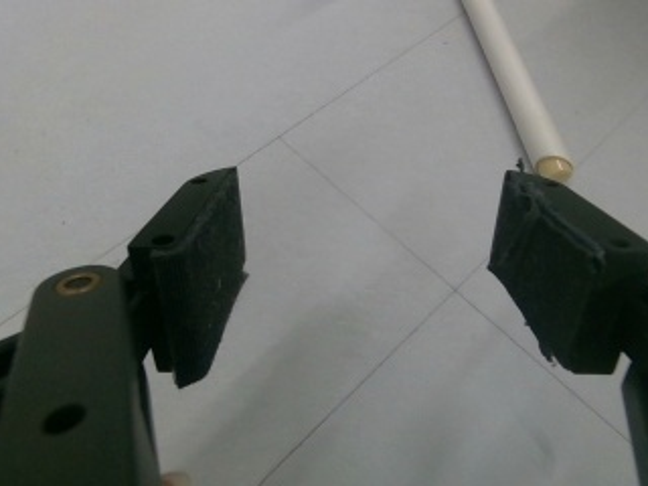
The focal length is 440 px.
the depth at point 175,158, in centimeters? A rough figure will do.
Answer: 18
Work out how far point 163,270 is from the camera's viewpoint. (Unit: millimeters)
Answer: 76
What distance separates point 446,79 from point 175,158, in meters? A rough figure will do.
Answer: 0.12
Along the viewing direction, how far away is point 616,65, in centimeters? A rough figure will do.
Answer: 19
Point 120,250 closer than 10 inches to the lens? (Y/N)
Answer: Y
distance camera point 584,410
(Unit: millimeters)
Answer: 124
